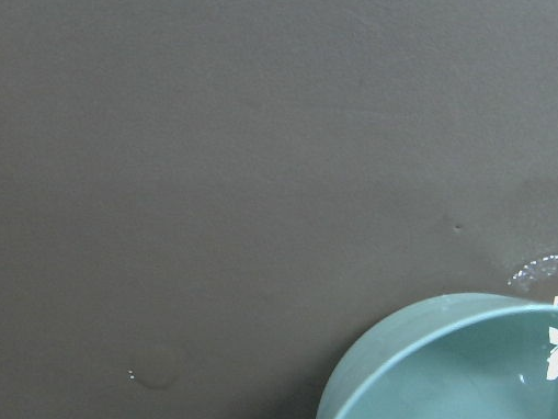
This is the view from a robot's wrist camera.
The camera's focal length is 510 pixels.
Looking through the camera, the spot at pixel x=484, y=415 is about 17 cm away.
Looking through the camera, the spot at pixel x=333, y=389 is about 16 cm away.
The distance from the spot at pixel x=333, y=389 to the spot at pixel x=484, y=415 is 5 cm.
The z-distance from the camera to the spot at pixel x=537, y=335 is 17 cm.
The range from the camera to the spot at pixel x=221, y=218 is 16 cm.
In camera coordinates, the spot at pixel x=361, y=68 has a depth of 16 cm.
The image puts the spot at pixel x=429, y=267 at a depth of 17 cm.
